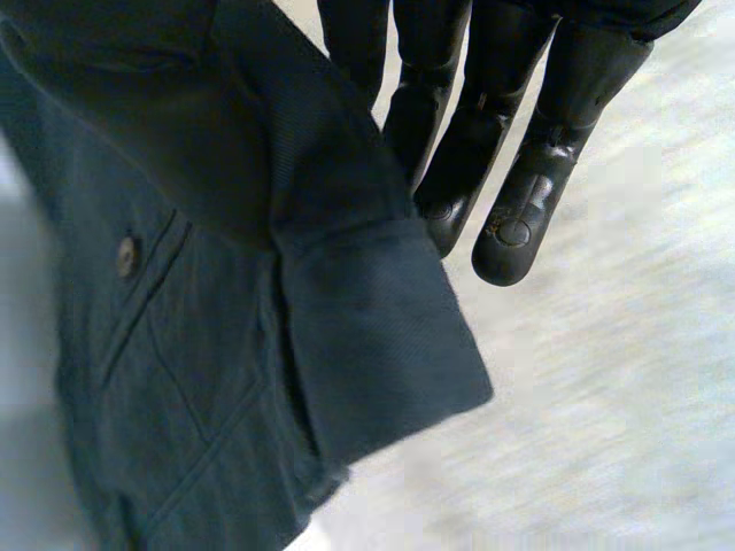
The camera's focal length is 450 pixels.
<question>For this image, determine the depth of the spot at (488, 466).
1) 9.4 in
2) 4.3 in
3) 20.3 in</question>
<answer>3)</answer>
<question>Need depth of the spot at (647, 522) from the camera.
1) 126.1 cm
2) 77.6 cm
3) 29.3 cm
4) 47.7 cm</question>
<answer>4)</answer>
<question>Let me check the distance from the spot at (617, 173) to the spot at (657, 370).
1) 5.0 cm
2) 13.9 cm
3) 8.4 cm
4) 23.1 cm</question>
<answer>4)</answer>
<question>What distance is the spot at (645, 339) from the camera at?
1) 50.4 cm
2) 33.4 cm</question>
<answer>1)</answer>
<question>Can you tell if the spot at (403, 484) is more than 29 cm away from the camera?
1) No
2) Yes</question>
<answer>2)</answer>
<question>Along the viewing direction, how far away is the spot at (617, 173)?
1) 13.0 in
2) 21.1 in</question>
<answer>2)</answer>
